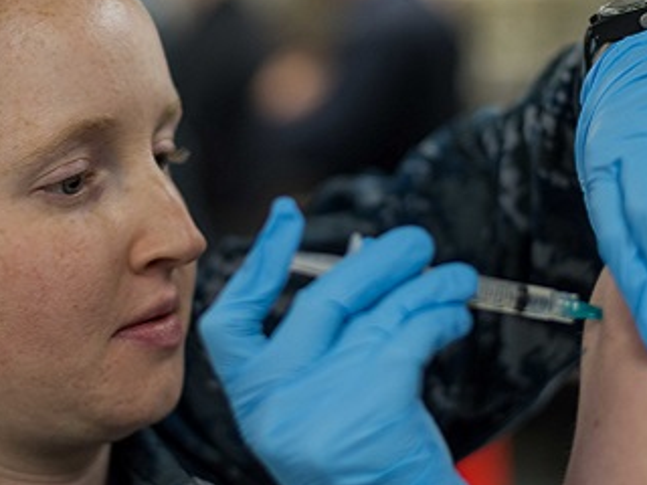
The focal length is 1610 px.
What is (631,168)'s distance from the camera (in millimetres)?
1113

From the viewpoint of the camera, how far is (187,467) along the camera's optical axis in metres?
1.55

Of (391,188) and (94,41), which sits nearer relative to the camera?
(94,41)

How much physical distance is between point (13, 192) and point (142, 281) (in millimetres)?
131

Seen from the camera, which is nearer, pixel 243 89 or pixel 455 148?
pixel 455 148

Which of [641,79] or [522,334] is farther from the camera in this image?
[522,334]

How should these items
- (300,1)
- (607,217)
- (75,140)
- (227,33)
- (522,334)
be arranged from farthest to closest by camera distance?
(300,1), (227,33), (522,334), (75,140), (607,217)

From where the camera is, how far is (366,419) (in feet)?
3.93

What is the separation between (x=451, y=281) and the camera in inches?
53.8

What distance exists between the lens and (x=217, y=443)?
1.56 metres

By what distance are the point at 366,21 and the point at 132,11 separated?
12.5ft

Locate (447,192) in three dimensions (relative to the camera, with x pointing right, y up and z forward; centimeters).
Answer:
(13, 5, 170)

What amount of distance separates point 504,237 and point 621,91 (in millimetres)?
454

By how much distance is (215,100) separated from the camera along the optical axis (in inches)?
211

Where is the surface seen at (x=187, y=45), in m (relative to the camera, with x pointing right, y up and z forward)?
(-0.46, 0.66, 5.41)

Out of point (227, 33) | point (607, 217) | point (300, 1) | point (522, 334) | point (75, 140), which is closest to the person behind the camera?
point (607, 217)

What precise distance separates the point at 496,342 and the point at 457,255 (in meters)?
0.11

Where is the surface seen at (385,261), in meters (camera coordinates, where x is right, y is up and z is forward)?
(0.05, -0.02, 1.36)

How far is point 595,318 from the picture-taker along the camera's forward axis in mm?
1202

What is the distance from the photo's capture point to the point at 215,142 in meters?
5.36

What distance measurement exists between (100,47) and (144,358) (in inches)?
10.3

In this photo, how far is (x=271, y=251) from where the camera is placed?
4.69 feet

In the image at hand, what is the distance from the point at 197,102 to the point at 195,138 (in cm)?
13
